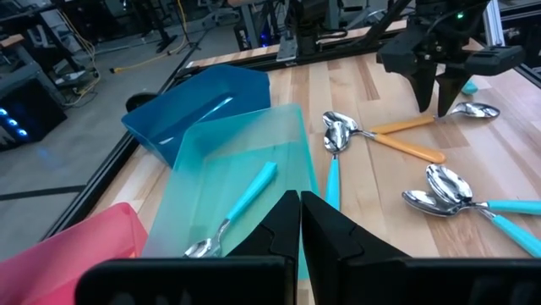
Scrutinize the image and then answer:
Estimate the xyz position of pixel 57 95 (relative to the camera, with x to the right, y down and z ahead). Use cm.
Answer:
(-251.3, -69.8, 315.9)

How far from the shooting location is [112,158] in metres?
0.522

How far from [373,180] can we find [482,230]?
0.413ft

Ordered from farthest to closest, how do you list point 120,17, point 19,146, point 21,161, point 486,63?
point 120,17, point 19,146, point 21,161, point 486,63

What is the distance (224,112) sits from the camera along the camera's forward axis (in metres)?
0.493

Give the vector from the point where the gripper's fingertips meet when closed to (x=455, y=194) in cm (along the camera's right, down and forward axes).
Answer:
(19.3, 2.4, 19.3)

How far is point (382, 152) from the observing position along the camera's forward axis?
0.397 m

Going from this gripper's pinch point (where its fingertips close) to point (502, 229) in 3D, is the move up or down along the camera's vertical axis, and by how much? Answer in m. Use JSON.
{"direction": "down", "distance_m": 0.054}

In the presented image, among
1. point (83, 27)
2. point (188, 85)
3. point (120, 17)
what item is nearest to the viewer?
point (188, 85)

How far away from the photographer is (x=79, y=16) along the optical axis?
4286mm

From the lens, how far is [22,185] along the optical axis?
218.7 cm

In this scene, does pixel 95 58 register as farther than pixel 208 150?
Yes

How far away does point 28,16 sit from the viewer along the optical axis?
313.0 cm

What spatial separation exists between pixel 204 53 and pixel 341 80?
10.719 ft

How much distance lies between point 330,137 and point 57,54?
180.54 inches

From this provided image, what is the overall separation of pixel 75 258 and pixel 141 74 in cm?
375.8

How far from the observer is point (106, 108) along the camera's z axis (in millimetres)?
3008

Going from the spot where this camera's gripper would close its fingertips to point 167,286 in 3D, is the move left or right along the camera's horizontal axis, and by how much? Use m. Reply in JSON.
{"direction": "left", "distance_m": 0.024}

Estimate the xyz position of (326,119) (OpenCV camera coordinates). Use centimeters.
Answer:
(8.9, -6.0, 45.6)

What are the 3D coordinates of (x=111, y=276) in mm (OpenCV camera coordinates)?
(-21, 16, 35)

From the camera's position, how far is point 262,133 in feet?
1.500

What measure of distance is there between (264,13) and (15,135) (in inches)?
106.41

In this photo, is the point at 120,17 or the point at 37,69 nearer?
the point at 37,69

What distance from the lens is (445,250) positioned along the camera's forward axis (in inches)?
10.74

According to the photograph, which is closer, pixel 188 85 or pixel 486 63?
pixel 486 63

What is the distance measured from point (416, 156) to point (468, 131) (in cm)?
9.1

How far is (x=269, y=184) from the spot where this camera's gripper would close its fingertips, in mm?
291
